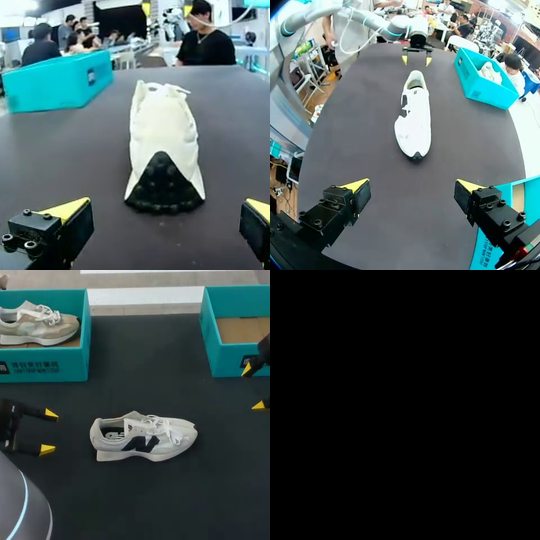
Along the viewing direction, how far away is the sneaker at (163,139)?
191 mm

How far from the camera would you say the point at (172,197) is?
205 mm

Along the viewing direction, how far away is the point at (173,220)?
209 mm

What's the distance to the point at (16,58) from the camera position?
5089 mm

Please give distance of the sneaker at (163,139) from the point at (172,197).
62 mm

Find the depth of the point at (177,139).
193 mm

